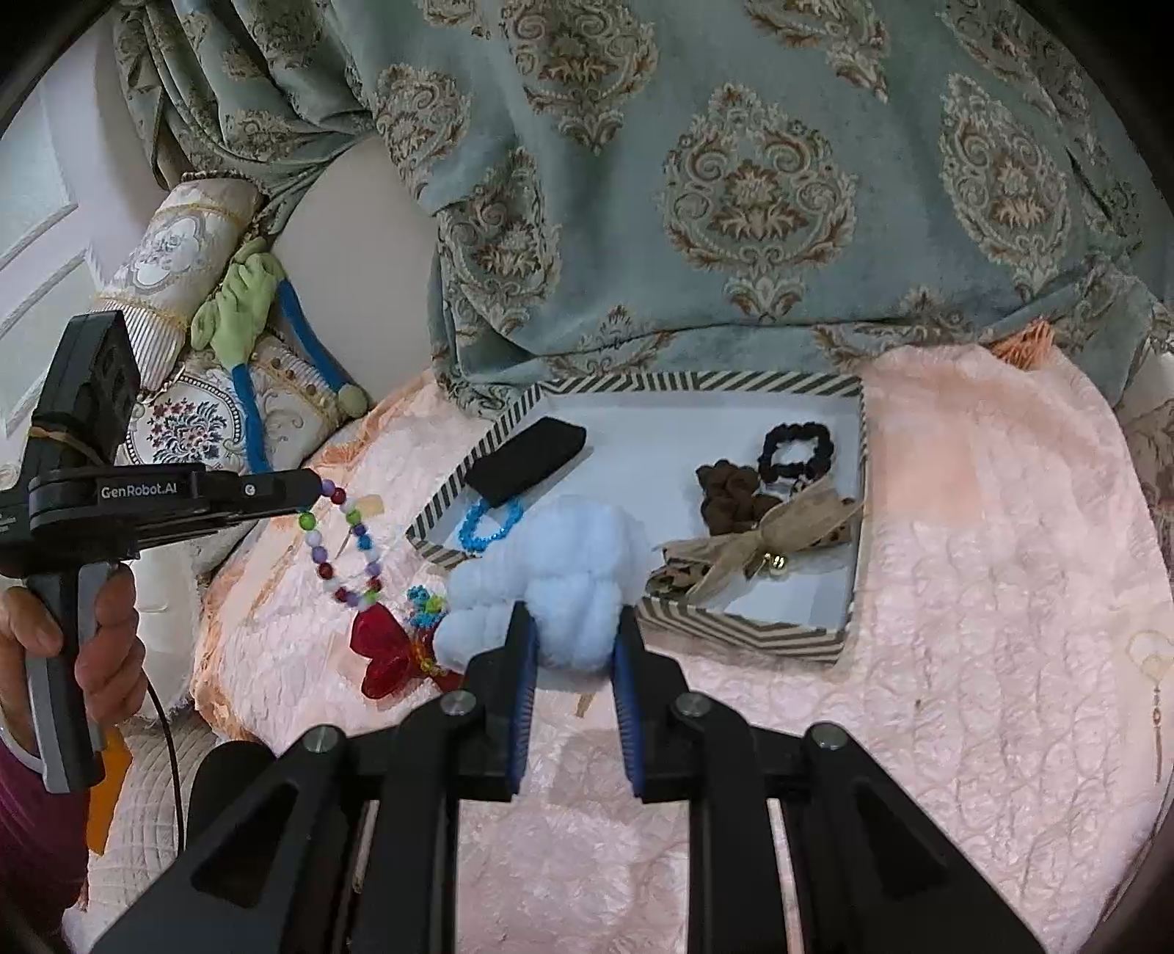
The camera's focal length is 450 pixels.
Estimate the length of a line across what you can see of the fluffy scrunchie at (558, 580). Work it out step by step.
Actual size ≈ 5.9 cm
Opposite edges: (447, 581), (645, 585)
Apparent size = sqrt((645 - 447)^2 + (585 - 581)^2) = 198 px
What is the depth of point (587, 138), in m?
0.372
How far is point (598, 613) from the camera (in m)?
0.112
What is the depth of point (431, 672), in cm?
28.2
